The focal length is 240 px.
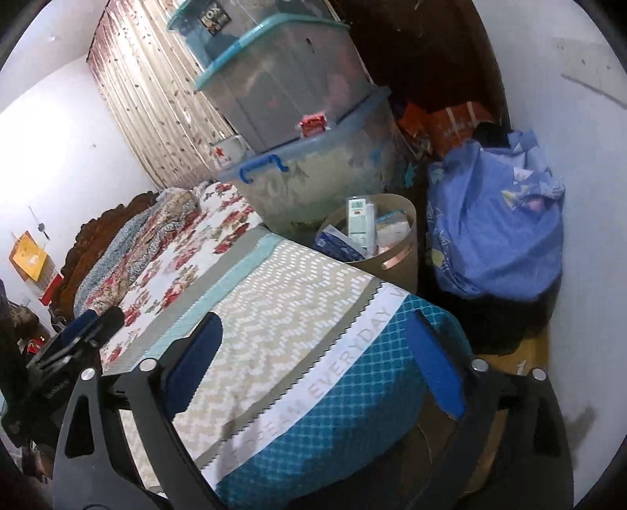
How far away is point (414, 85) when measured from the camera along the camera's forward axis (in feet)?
3.11

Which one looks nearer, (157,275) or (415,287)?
(415,287)

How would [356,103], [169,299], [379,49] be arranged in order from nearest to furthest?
1. [356,103]
2. [169,299]
3. [379,49]

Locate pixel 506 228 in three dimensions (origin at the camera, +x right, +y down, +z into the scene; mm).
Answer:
(478, -58, 455)

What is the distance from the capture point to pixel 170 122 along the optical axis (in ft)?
4.71

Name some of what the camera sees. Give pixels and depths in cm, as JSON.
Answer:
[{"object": "crumpled red wrapper", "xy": [314, 122], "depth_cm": 47.0}, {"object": "round tan bin", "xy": [400, 263], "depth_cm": 42.2}]

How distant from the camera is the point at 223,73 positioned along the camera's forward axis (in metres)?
0.47

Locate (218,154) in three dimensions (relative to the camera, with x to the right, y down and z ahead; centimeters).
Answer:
(-28.1, -29.0, 63.6)

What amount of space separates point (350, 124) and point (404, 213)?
0.22m

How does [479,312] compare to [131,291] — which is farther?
[131,291]

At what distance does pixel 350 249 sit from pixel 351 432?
0.32 m

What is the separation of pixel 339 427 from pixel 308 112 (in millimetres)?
604

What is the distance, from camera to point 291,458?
190 millimetres

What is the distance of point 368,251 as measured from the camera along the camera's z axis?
1.565 feet

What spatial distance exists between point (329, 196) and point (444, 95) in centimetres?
95.1

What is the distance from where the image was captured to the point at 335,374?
0.842ft

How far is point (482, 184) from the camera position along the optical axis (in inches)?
21.90

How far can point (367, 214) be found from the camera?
0.49m
